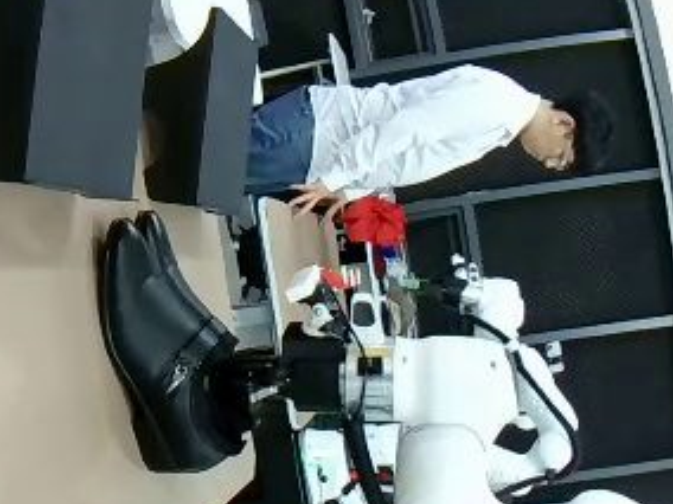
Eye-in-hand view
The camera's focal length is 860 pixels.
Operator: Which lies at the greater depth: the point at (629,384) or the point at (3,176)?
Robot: point at (629,384)
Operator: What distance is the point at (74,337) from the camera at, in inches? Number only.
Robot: 29.6
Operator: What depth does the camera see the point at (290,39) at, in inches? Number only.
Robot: 206.5
